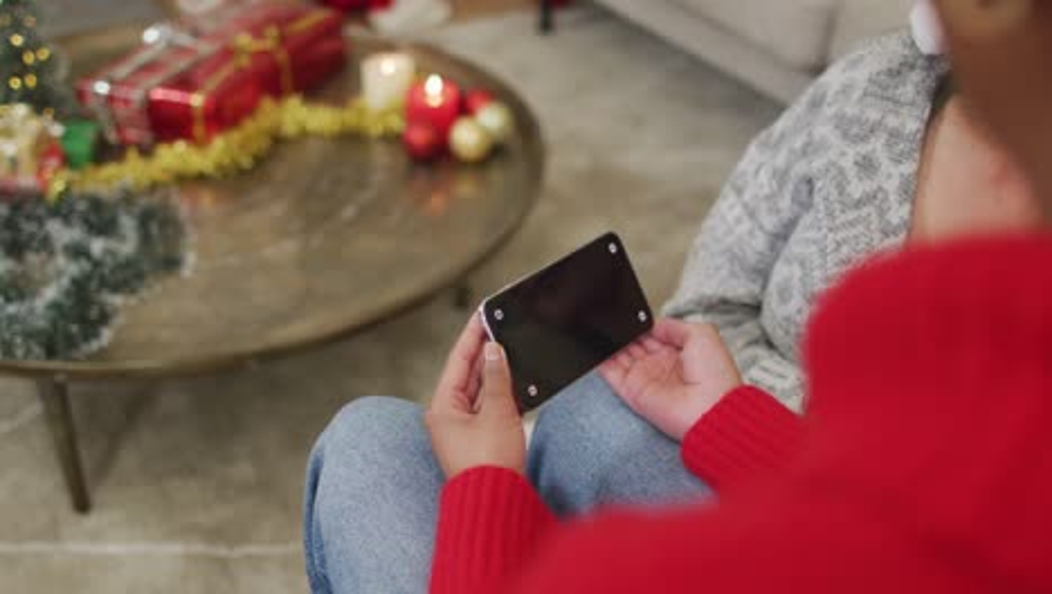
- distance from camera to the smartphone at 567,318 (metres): 1.67
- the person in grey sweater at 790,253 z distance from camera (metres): 1.74
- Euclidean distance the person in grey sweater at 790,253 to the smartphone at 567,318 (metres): 0.24
